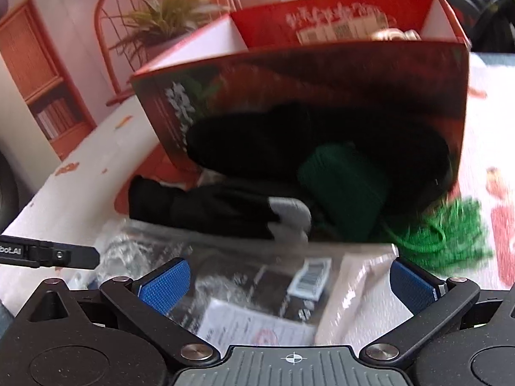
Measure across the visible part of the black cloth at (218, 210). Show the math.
Actual size ≈ 4.2 cm
Opposite edges: (217, 234), (221, 182)
Size in pixels = sqrt((221 - 217)^2 + (234 - 182)^2) = 52 px
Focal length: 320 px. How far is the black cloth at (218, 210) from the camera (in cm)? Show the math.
Depth = focal length * actual size / size in pixels = 320 * 4.2 / 52 = 25.8 cm
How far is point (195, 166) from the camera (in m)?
0.359
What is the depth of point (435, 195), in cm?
23.7
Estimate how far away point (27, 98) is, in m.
0.739
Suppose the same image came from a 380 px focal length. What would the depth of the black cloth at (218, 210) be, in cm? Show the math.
Depth = focal length * actual size / size in pixels = 380 * 4.2 / 52 = 30.7 cm
